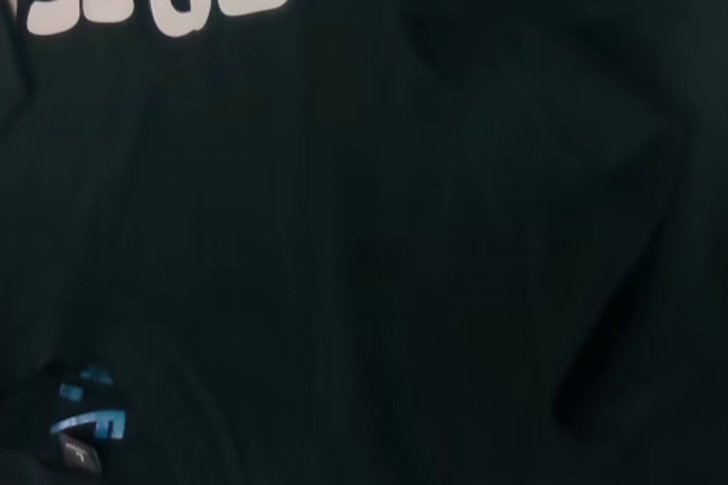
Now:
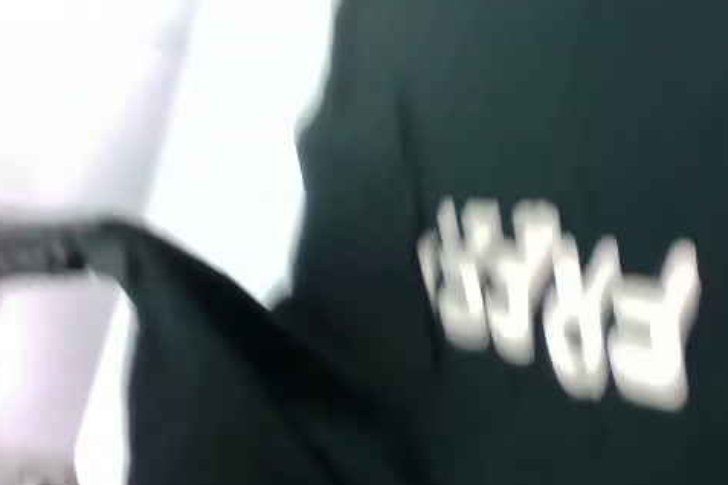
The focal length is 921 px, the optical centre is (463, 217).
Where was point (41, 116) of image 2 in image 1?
out of view
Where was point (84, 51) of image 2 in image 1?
out of view
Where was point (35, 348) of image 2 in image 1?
out of view
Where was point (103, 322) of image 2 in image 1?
out of view
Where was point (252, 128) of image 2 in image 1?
out of view
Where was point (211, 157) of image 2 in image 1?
out of view
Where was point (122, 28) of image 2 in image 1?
out of view
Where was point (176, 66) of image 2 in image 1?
out of view
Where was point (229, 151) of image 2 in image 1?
out of view
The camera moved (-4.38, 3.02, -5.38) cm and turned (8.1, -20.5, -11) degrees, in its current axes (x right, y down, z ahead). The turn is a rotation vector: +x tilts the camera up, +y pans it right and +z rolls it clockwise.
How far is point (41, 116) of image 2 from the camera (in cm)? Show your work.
Match in image 1: out of view, so can't triangulate
Depth ≈ 85.4 cm
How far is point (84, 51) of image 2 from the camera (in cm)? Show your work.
Match in image 1: out of view, so can't triangulate
Depth ≈ 86.8 cm
